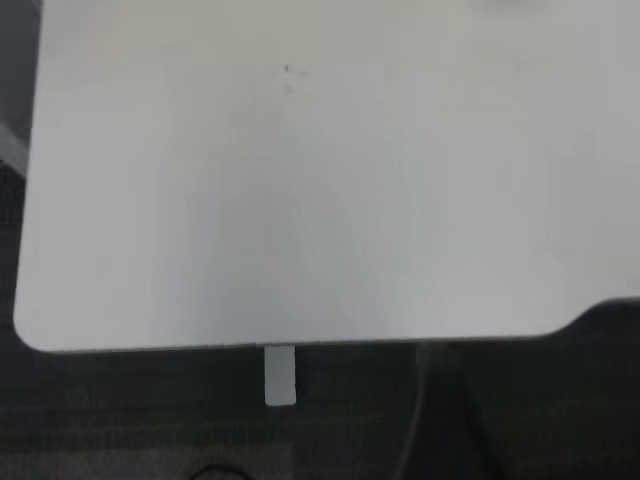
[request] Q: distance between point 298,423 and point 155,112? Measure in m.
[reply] 0.956 meters.
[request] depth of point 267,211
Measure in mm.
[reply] 498 millimeters.
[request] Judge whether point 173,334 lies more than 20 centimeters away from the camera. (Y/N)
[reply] Y.
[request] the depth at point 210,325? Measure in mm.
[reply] 474 millimeters.
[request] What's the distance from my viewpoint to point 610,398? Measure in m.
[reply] 1.324 meters.
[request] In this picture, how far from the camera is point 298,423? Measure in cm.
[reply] 133.8 centimeters.
